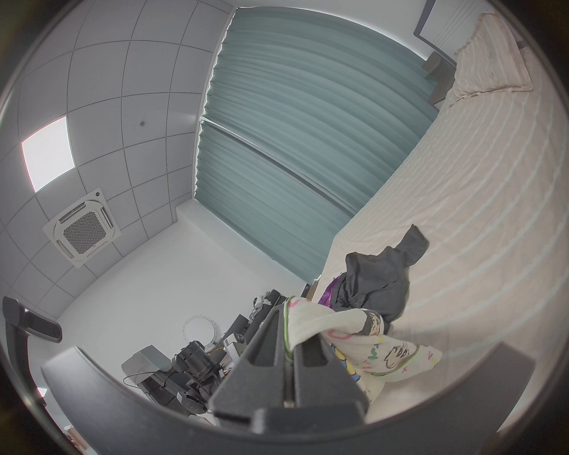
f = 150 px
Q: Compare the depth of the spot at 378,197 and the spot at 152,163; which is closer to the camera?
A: It's the spot at 378,197.
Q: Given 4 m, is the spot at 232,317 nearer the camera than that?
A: Yes.
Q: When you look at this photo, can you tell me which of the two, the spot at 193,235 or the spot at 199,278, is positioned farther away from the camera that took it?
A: the spot at 193,235
